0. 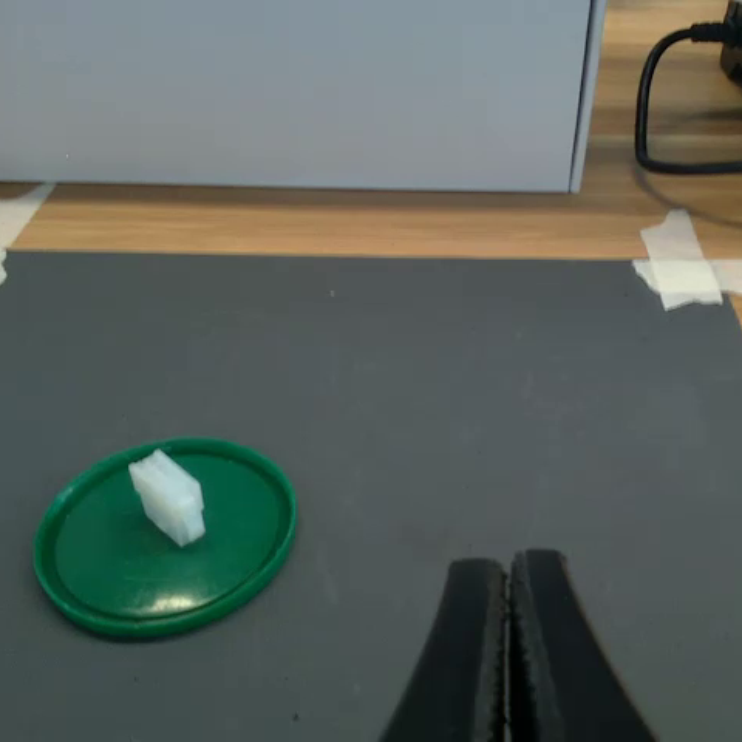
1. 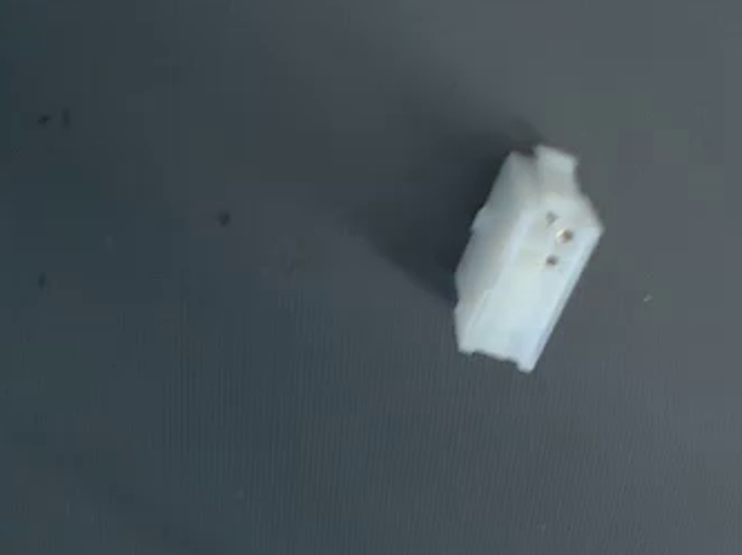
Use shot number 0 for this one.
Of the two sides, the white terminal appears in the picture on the left.
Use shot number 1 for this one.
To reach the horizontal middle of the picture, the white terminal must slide left.
